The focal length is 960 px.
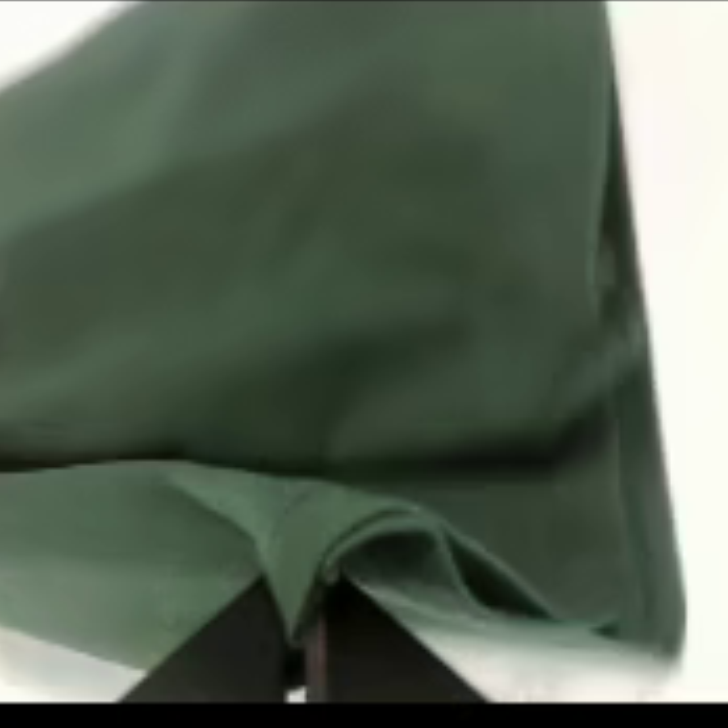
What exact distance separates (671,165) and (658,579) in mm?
100

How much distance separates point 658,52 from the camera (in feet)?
0.729

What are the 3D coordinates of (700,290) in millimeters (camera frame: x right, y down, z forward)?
(76, -16, 226)

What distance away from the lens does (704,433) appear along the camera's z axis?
0.231m

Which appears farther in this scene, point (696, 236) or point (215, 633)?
point (696, 236)

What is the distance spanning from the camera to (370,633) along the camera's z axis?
0.500 ft

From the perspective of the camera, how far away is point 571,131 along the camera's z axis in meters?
0.238

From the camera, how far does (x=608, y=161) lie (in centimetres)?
23.4

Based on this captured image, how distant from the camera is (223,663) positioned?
0.139 m

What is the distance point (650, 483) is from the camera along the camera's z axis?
9.50 inches

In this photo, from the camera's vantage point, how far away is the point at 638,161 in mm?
229

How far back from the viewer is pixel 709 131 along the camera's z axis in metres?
0.219

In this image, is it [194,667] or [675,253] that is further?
[675,253]

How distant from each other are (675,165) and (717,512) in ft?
0.267

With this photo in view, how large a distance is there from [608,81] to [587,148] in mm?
15

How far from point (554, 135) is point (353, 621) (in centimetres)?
13.7

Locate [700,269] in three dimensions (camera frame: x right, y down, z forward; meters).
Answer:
(0.076, -0.021, 0.225)

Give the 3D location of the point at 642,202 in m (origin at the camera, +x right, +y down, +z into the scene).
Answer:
(0.064, -0.037, 0.230)

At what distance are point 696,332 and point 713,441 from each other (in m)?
0.026

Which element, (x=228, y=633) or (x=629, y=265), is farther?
(x=629, y=265)

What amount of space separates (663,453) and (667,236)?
0.171 feet
